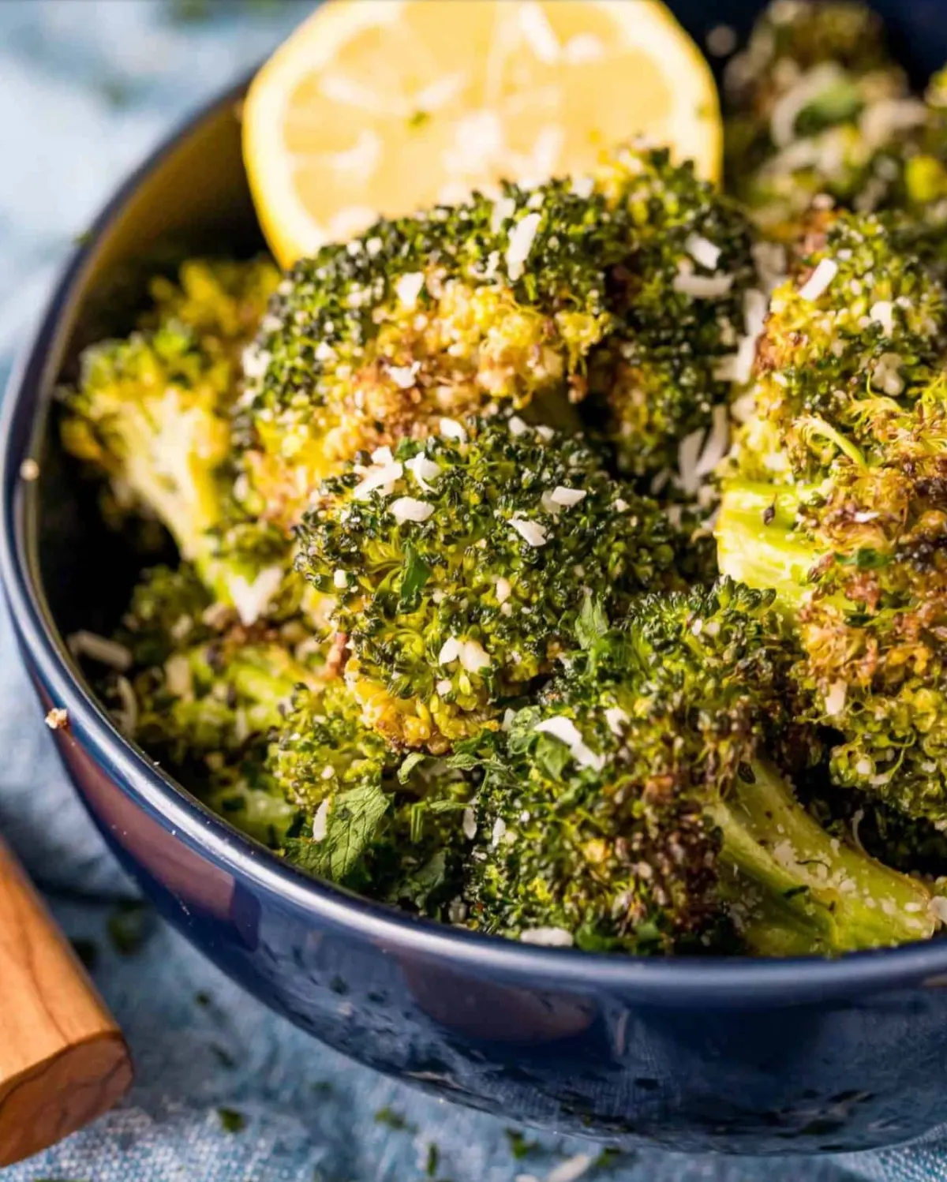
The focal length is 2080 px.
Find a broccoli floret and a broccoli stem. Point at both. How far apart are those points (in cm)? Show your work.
Broccoli floret: pixel (503, 323), depth ≈ 25.0 cm
Broccoli stem: pixel (807, 880), depth ≈ 22.7 cm
Offset across the image ≈ 7.1 cm
Depth offset = 25.0 - 22.7 = 2.3 cm
Distance = √(offset across the image² + depth offset²) = √(7.1² + 2.3²) = 7.5 cm
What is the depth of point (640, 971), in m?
0.21
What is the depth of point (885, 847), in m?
0.24
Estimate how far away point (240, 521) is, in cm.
27.9
